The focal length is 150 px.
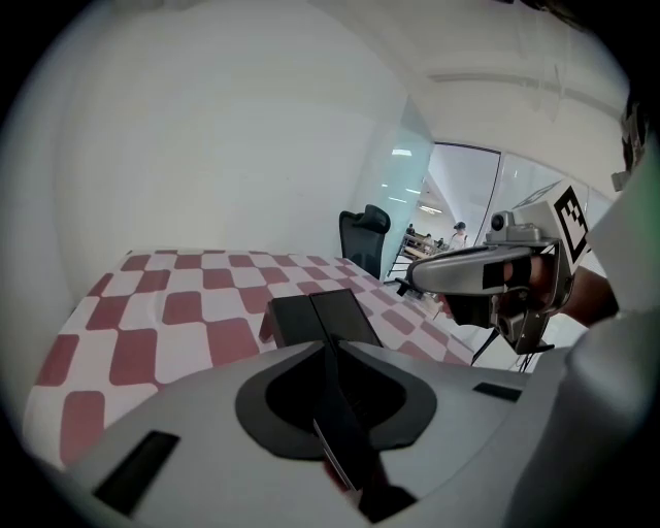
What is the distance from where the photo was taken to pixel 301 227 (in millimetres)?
1185

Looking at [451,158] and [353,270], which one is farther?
[451,158]

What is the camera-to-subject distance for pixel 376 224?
111.1 centimetres

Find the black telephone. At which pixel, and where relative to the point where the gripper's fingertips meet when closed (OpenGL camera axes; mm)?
(315, 319), offset (-24, -3, -50)

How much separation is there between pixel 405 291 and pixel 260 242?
1.171 meters

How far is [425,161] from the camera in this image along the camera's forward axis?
1.621 meters

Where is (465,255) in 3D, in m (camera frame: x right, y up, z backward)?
(0.112, 0.009, -0.105)

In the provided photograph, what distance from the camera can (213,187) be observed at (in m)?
0.721

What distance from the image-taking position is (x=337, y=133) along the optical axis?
0.960 metres

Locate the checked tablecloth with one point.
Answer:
(176,310)

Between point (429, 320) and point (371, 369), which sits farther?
point (429, 320)

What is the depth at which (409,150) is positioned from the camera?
4.591 ft

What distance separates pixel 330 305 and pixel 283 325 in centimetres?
6.3

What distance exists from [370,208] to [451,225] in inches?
108.88

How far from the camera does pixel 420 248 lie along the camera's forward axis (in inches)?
108.56

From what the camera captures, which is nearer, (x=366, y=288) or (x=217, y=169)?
(x=366, y=288)

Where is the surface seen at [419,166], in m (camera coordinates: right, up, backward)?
(1.116, 1.244, -1.606)

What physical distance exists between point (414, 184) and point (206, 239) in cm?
221.4

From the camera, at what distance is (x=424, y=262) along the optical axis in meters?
0.124
